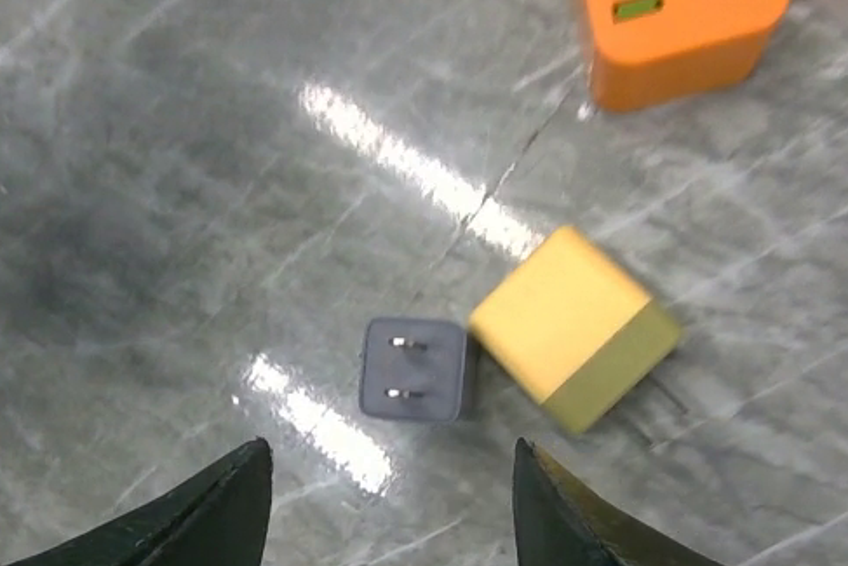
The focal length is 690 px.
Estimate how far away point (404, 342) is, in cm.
18.4
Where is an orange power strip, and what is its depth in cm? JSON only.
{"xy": [679, 30], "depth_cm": 17.5}
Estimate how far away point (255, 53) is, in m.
0.23
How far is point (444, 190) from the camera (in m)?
0.22
